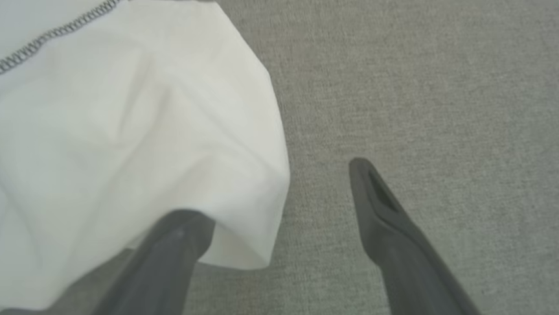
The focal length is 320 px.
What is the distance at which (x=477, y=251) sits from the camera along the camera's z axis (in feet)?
0.462

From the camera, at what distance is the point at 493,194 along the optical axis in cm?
14.7

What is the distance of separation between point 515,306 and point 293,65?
143 mm

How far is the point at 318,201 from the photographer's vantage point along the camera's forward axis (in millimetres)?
140

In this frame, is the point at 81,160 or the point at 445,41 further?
the point at 445,41

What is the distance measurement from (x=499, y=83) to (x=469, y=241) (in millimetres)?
84

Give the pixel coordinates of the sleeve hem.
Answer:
[242, 208]

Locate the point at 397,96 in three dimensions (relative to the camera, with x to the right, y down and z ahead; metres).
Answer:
(0.058, -0.030, 0.155)

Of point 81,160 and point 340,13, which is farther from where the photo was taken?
point 340,13

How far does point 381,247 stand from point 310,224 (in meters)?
0.058

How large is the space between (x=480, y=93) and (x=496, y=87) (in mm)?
11

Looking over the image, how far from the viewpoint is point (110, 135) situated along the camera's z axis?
0.411 feet

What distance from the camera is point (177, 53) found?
0.463 ft

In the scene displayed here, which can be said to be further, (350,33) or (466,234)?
(350,33)

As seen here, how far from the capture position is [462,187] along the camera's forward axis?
147mm

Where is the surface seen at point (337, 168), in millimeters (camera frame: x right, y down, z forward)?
(26, 5, 144)

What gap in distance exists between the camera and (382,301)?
0.133m

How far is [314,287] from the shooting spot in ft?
0.435
